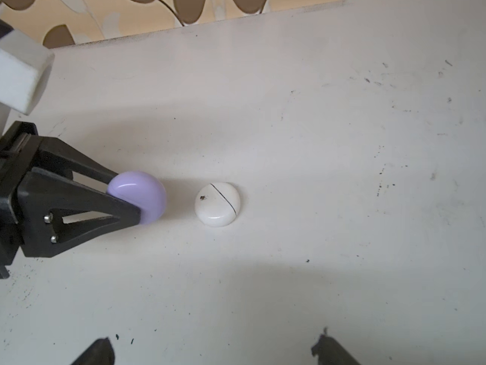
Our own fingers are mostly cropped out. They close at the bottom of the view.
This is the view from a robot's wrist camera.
How far to the side of the end effector does the white case at (x=217, y=203) lie? right 0.3 inches
What's the distance from the claw tips to the lavender case at (x=141, y=198)? 5.3 inches
Along the direction of approach, how far does the white case at (x=217, y=203) lie ahead of the tips? 6.9 inches
